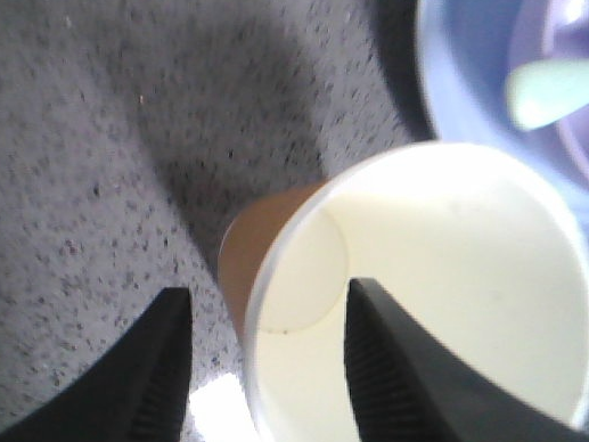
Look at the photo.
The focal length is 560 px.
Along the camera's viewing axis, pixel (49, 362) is 22.1 centimeters out.
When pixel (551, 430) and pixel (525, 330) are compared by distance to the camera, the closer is pixel (551, 430).
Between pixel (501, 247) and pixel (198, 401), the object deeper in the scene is pixel (198, 401).
